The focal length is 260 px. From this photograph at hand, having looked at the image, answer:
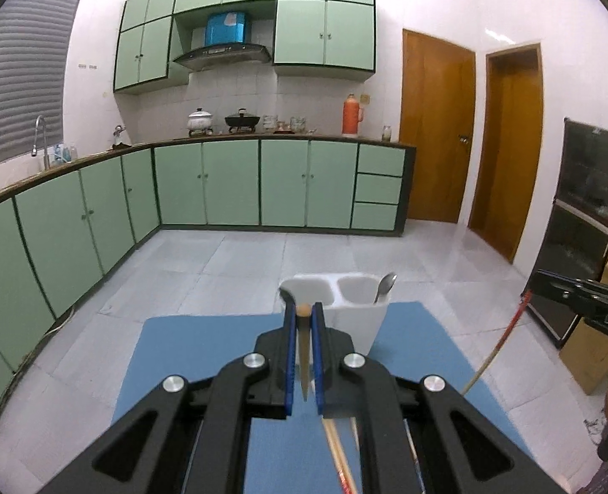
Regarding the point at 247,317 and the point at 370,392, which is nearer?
the point at 370,392

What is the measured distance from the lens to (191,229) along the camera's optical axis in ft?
7.000

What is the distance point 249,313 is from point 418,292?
3.196 ft

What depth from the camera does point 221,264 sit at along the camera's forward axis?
1.624 m

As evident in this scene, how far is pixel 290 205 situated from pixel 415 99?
166.0cm

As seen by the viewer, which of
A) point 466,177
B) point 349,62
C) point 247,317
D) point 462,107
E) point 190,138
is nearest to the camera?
point 247,317

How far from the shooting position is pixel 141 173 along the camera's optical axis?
1.696 metres

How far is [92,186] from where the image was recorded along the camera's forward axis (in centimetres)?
113.6

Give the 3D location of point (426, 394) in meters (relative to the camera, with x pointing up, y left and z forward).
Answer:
(-0.043, -0.036, 0.061)

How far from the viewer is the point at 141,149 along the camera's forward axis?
1655 mm

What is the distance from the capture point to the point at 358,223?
6.867 feet

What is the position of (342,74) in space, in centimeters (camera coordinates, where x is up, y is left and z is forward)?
(147.1, -32.9, 184.4)

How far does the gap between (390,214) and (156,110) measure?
99.54 inches

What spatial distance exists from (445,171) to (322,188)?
1.491 m

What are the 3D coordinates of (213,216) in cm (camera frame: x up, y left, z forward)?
(25.5, 75.9, 208.5)

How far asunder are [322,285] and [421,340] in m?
0.232

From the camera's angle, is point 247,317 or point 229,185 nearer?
point 247,317

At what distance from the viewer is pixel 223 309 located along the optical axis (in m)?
1.240

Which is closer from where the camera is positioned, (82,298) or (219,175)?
(82,298)

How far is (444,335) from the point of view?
1.420 feet

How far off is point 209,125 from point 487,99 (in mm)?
2797

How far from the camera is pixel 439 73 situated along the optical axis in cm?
194.0

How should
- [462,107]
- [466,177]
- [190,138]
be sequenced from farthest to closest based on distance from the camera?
[466,177] > [462,107] > [190,138]
